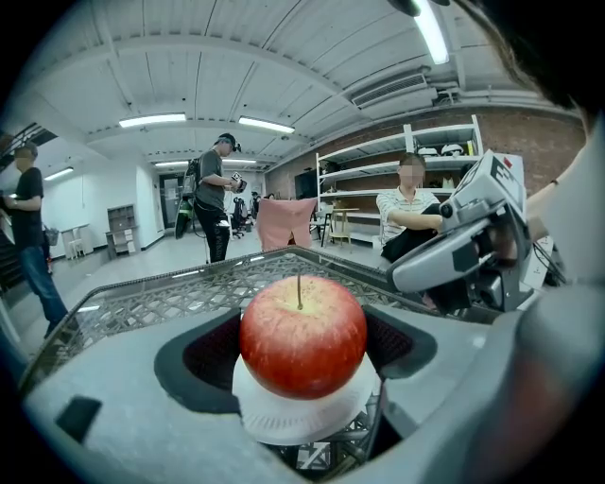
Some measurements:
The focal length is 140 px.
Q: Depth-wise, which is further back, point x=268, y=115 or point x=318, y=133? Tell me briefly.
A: point x=318, y=133
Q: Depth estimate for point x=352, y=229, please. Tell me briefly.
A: Approximately 3.44 metres.
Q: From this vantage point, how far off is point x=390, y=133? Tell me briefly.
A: Depth: 2.26 metres.
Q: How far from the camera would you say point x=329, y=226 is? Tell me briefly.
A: 2.90 metres, roughly.
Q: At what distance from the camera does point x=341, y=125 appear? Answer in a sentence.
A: It's 3.09 metres away.
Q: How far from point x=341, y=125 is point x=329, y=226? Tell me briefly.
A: Straight line: 2.77 metres.
